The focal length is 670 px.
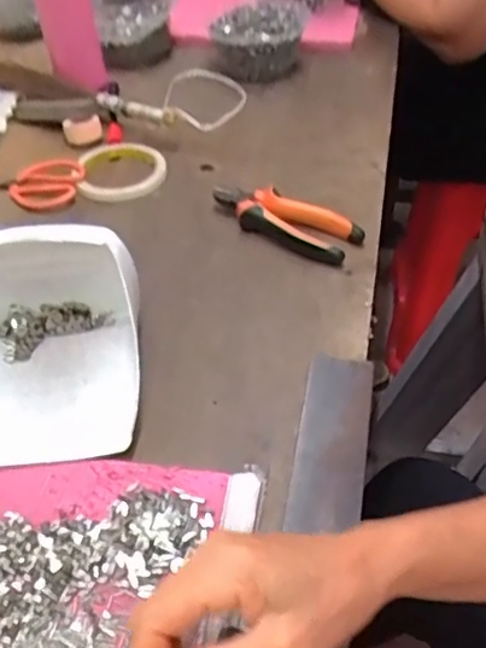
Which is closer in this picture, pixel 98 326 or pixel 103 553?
pixel 103 553

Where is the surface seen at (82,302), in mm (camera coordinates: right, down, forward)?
(-133, -16, 573)

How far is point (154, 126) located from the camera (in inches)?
31.17

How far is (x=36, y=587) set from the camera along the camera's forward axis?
0.387 m

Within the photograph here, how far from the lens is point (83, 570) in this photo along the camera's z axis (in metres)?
0.394

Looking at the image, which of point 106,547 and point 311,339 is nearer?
point 106,547

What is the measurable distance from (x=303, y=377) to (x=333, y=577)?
0.240m

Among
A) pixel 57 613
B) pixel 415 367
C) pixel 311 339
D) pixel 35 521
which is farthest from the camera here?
pixel 415 367

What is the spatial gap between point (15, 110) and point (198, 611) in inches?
28.18

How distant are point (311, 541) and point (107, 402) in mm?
235

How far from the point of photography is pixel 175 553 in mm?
398

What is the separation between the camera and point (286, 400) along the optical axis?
504 millimetres

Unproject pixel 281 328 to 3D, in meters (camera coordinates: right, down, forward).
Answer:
(0.032, 0.006, 0.564)

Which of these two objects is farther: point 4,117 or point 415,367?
point 415,367

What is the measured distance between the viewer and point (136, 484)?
1.446 ft

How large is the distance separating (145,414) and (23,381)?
106mm

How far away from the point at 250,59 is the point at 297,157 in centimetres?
17.4

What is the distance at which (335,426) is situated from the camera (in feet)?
1.561

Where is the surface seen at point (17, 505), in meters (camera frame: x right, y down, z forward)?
(-0.148, 0.120, 0.436)

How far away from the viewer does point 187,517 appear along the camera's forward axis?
0.416m

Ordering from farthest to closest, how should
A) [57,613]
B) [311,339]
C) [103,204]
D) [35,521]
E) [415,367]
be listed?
[415,367], [103,204], [311,339], [35,521], [57,613]

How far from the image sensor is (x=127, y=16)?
0.962 metres

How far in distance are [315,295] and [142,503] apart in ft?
0.829
